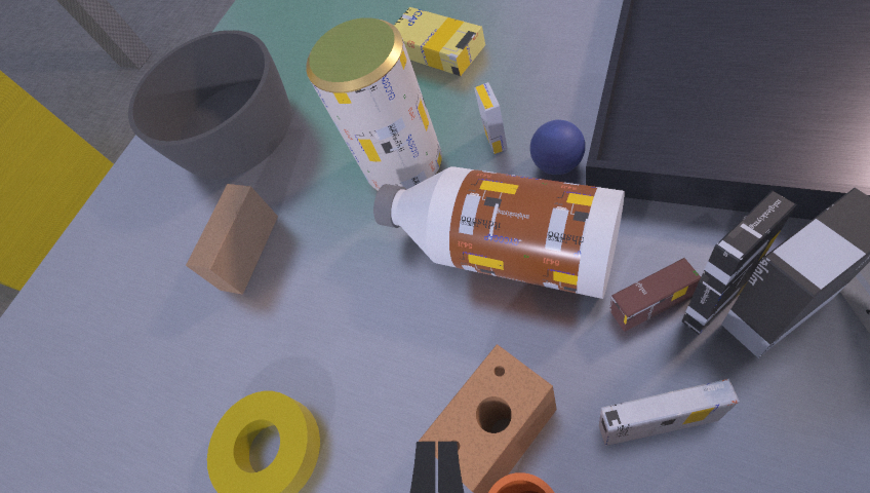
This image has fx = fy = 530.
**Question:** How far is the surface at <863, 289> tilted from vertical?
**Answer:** 0 degrees

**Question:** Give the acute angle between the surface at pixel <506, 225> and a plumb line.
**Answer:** 62 degrees

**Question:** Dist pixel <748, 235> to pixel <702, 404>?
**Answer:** 0.085 m

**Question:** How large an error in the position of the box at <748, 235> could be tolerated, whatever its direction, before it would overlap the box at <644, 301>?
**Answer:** 0.005 m

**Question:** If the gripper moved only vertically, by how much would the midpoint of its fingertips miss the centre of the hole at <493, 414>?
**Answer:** 0.041 m

